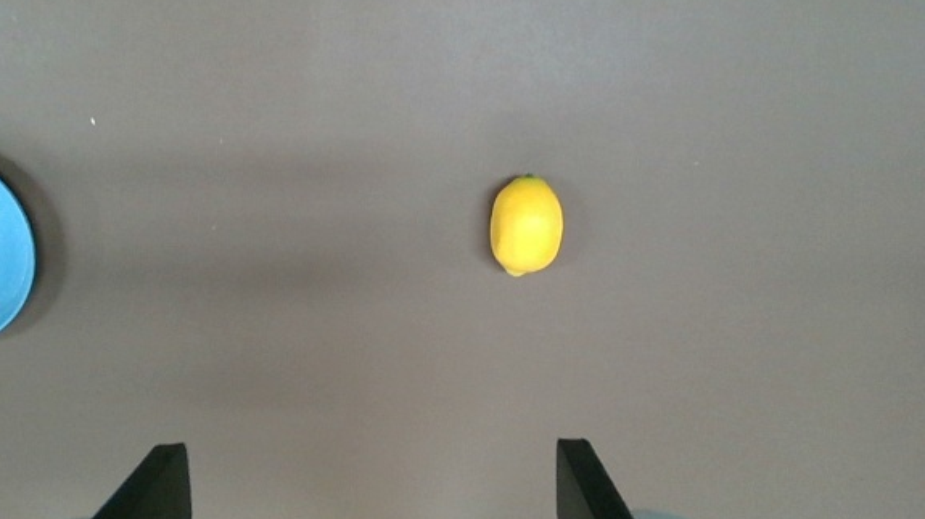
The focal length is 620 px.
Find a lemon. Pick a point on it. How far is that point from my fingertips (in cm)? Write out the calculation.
Where the fingertips would meet: pixel (373, 452), depth ≈ 16.4 cm
Lemon: pixel (526, 227), depth ≈ 53.4 cm
Forward = object depth - fingertip depth = 53.4 - 16.4 = 37.0 cm
Right of the fingertips ≈ 10.7 cm
Down from the fingertips ≈ -5.8 cm
Total distance = √(forward² + right² + down²) = √(37.0² + 10.7² + (-5.8)²) = 39.0 cm
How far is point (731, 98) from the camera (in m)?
0.564
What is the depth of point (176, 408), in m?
0.631
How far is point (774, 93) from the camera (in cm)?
56.3
